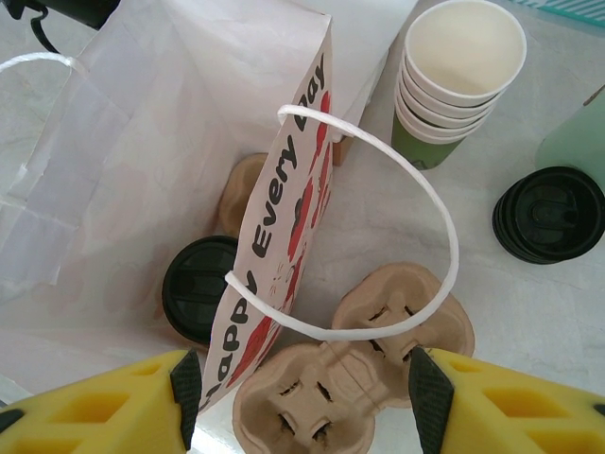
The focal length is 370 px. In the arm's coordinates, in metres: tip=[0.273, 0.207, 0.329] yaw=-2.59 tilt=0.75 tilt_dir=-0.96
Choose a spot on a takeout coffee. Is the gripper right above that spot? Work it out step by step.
Takeout coffee: at (197, 288)
Going straight down, the gripper lands at: (318, 349)
Offset right in the picture ≈ -0.096 m
Offset up in the picture ≈ 0.047 m
Picture right, in the arm's axes = (cos(yaw), sin(yaw)) = (cos(-2.59), sin(-2.59)) = (-0.852, -0.524)
Picture up, in the arm's axes = (-sin(yaw), cos(yaw)) = (0.524, -0.852)
Move = offset right · picture right + offset up · picture up = -0.096 · (-0.852, -0.524) + 0.047 · (0.524, -0.852) = (0.106, 0.010) m
Goal = tip + move = (0.273, 0.207) + (0.106, 0.010) = (0.379, 0.217) m
Distance to move = √(0.106² + 0.010²) = 0.106 m
Lined up (within 0.02 m)? 0.106 ≥ 0.02, so no
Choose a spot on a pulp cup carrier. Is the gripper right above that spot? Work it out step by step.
Pulp cup carrier: at (364, 364)
Going straight down, the gripper lands at: (318, 349)
Offset right in the picture ≈ 0.038 m
Offset up in the picture ≈ -0.013 m
Picture right, in the arm's axes = (cos(yaw), sin(yaw)) = (cos(-2.59), sin(-2.59)) = (-0.852, -0.524)
Picture up, in the arm's axes = (-sin(yaw), cos(yaw)) = (0.524, -0.852)
Move = offset right · picture right + offset up · picture up = 0.038 · (-0.852, -0.524) + (-0.013) · (0.524, -0.852) = (-0.039, -0.009) m
Goal = tip + move = (0.273, 0.207) + (-0.039, -0.009) = (0.234, 0.198) m
Distance to move = √((-0.039)² + (-0.009)²) = 0.040 m
Lined up (within 0.02 m)? 0.040 ≥ 0.02, so no
